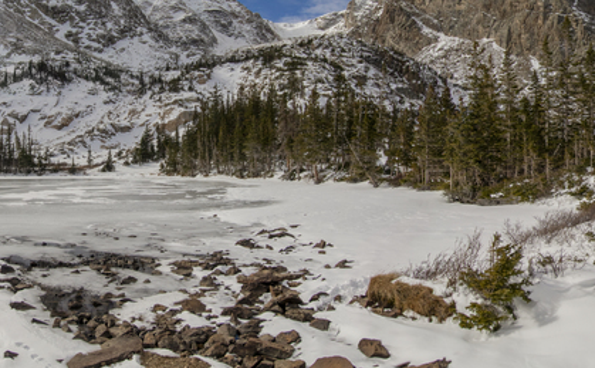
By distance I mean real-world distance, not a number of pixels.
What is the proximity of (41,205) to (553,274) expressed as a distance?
38419mm

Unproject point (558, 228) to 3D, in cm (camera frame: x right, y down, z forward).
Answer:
(748, 114, 2129)

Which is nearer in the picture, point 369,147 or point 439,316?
point 439,316

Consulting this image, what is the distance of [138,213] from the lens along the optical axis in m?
36.6

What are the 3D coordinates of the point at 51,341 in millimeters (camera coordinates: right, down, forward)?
(-4557, 2976, 10696)

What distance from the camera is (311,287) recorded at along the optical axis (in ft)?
51.6

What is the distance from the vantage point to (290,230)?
26.7 meters

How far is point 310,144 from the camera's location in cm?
7395

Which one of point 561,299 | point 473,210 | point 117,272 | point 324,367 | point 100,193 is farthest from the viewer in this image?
point 100,193

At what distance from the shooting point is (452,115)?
6322 cm

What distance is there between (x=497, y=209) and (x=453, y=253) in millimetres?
21718

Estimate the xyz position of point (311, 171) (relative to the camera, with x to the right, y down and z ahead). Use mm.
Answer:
(1093, -1800, 80494)

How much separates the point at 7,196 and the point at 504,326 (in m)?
51.5

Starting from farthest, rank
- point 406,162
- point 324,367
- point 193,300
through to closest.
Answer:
point 406,162, point 193,300, point 324,367

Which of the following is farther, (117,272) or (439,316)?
(117,272)

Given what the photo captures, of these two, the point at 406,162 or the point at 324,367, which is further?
the point at 406,162

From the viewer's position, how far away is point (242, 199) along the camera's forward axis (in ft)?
157

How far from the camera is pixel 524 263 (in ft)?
49.5

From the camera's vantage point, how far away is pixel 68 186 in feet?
233

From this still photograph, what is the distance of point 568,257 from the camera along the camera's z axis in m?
14.5

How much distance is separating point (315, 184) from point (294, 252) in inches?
1832

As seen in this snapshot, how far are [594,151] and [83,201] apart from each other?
1776 inches

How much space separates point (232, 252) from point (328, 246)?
10.9ft
